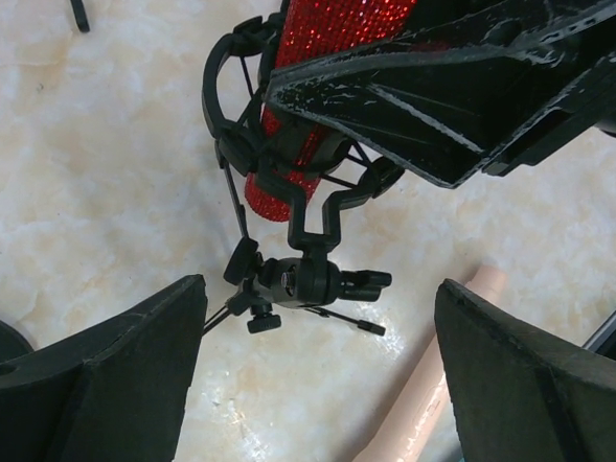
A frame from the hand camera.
How far off is pixel (361,283) from whoever took this picture? In centimeters, please. Just the number. -> 16.7
Give me the range from the camera to pixel (236,179). In centimeters, please. Just the number. -> 35.6
the depth at pixel (599,92)? In centimeters, please. Just the number. -> 13.0
What is the depth value of pixel (181,105)? In centimeters, please. Just the number. -> 35.2
I need the actual distance from pixel (181,105) to pixel (236,179), not the on-screen one. In centimeters, please. Just the number. -> 7.2
Distance between pixel (194,154) and pixel (361,283) please
In centimeters, please. Just the number. -> 22.6
Which of these two is further from the camera: pixel (194,154), pixel (507,182)? -> pixel (507,182)
Give an estimate of the distance between pixel (507,182) and pixel (42,422). In centimeters, please. Just the number. -> 43.1
